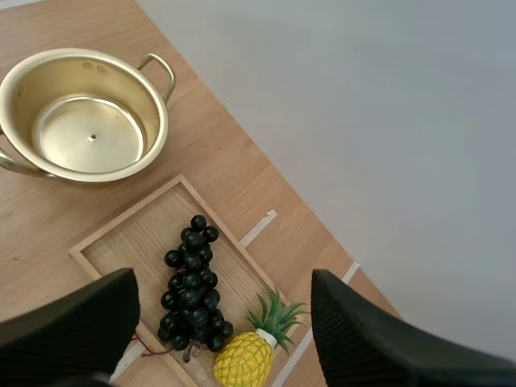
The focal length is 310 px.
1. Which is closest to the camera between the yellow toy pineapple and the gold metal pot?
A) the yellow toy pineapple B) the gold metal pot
A
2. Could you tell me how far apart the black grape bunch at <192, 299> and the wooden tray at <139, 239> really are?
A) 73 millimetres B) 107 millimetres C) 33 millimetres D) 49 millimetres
B
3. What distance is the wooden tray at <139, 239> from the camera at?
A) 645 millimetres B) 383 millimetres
B
